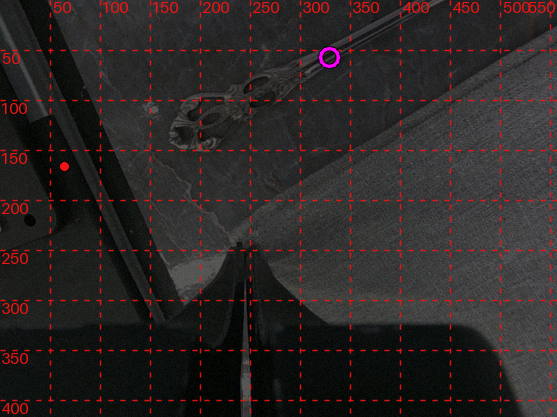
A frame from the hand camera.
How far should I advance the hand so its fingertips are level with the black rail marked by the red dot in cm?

Approximately 4.9 cm.

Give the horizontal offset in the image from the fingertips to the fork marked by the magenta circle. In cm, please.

My estimate is 3.5 cm right.

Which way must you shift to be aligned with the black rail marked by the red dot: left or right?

Left, as far as I can tell.

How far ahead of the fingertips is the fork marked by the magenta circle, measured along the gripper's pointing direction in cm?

The fork marked by the magenta circle is 6.6 cm ahead.

